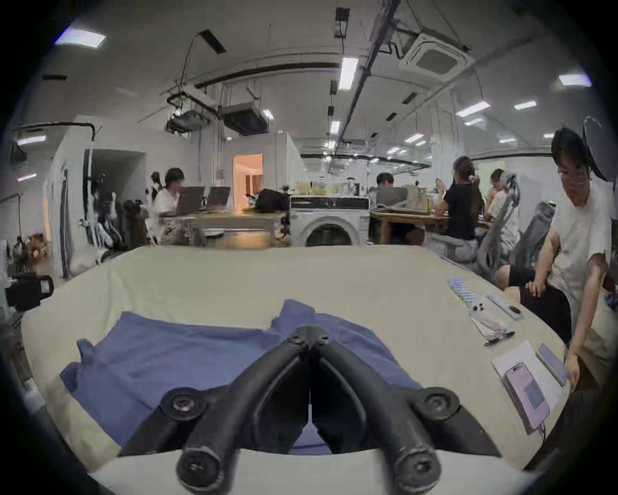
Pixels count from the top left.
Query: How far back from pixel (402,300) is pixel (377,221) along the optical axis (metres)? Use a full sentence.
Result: With pixel (402,300) set to zero depth, pixel (377,221) sits at 0.92 metres.
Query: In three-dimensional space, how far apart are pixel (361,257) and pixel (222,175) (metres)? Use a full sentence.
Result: The actual distance between pixel (361,257) and pixel (222,175) is close to 6.37 metres.
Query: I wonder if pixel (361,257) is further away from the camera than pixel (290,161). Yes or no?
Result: no
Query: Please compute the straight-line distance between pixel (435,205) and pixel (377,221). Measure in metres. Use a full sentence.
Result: The 3D distance between pixel (435,205) and pixel (377,221) comes to 0.51 metres.
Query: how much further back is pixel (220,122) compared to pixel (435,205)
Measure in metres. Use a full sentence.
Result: The additional distance from the camera to pixel (220,122), beyond pixel (435,205), is 3.61 metres.
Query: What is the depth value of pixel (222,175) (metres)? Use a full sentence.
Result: The camera is separated from pixel (222,175) by 5.66 metres.
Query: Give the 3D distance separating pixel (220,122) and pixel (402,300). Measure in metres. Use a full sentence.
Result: distance from pixel (220,122) to pixel (402,300) is roughly 7.05 metres
